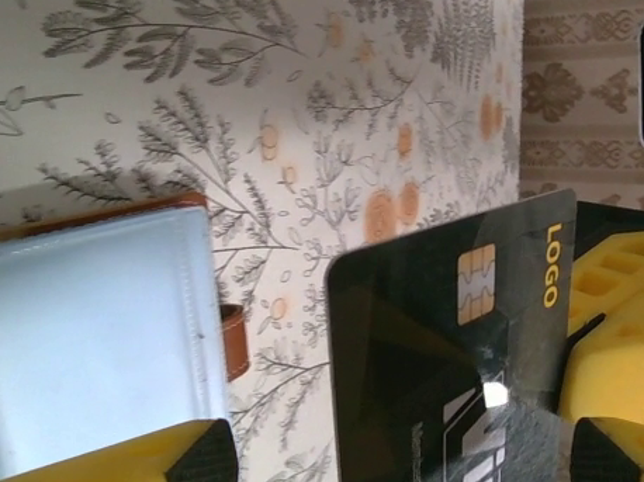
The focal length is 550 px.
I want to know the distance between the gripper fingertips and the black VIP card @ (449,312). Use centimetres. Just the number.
2.9
